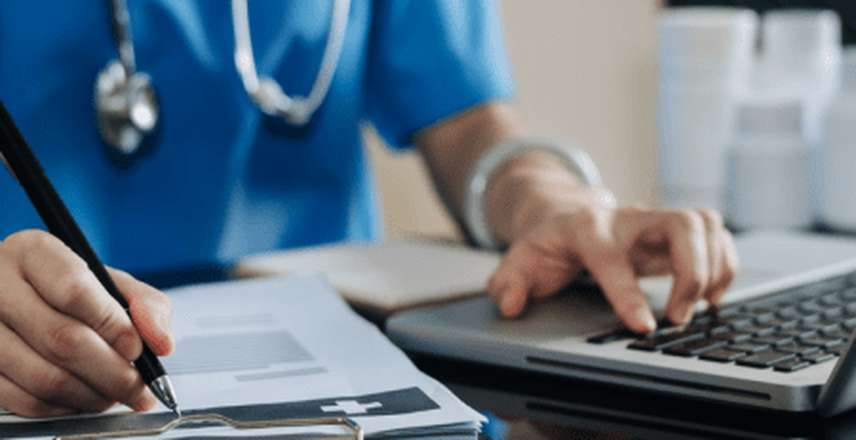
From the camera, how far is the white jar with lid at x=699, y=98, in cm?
Roughly 96.8 cm.
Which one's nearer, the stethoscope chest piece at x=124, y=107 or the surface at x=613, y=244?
The surface at x=613, y=244.
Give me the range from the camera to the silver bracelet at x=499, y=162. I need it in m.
Roughly 0.787 m.
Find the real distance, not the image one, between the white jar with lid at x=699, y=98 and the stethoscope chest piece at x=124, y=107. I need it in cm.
Roughly 42.9 cm.
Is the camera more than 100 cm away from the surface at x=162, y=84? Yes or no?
No.
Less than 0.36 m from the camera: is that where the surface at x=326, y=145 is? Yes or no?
No.
